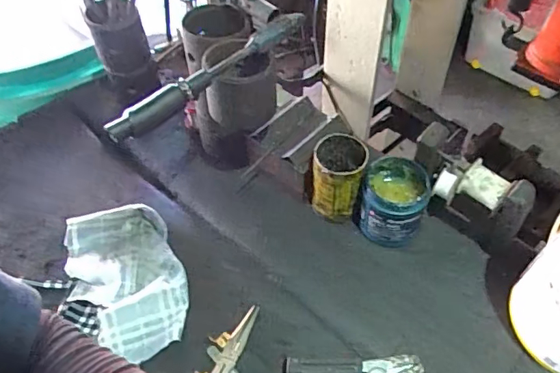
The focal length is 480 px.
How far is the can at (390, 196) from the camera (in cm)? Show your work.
Opposite edges: (394, 156), (394, 246)
True span ≈ 12.8 cm
Span in pixels = 246 - 156 = 90 px
Distance from the camera = focal length * true span / span in pixels = 480 * 12.8 / 90 = 68.3 cm
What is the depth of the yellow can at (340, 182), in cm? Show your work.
Opposite edges: (347, 133), (322, 216)
True span ≈ 12.5 cm
Span in pixels = sqrt((347 - 322)^2 + (216 - 133)^2) = 87 px
Distance from the camera = focal length * true span / span in pixels = 480 * 12.5 / 87 = 69.0 cm
